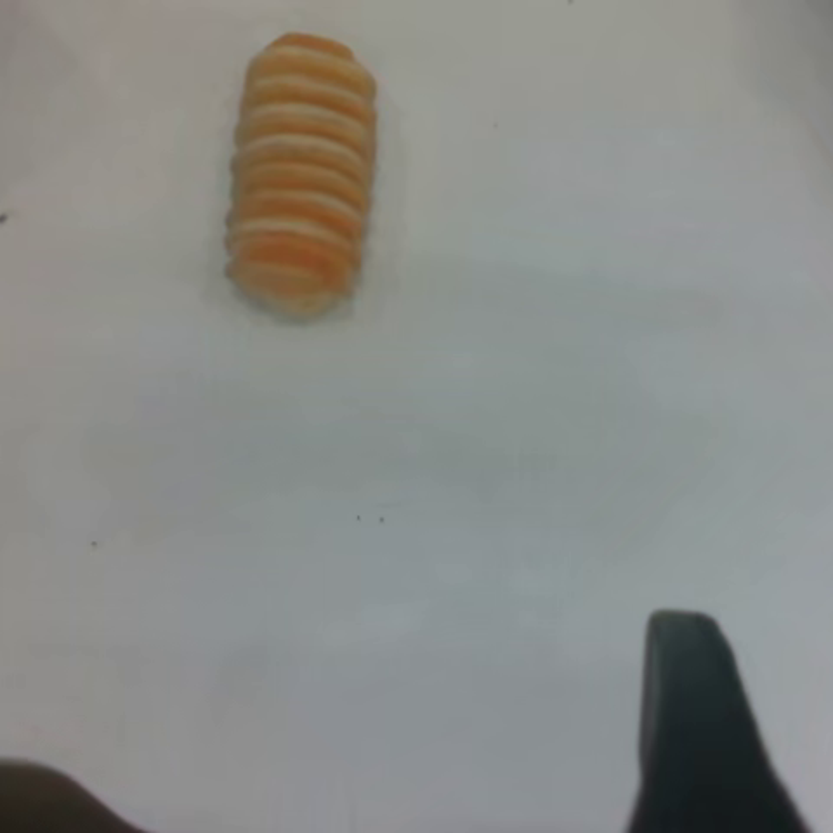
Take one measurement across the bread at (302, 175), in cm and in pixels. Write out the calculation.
Actual size ~ 6.2 cm
Edges: (232, 168), (370, 182)
Size in the image = sqrt((370 - 232)**2 + (182 - 168)**2) = 139 px
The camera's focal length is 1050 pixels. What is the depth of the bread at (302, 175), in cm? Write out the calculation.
Distance = focal length * actual size / size in the image = 1050 * 6.2 / 139 = 46.8 cm
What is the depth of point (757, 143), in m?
0.55
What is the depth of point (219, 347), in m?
0.47
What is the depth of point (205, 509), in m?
0.44
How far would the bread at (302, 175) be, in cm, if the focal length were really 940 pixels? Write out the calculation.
Distance = focal length * actual size / size in the image = 940 * 6.2 / 139 = 41.9 cm
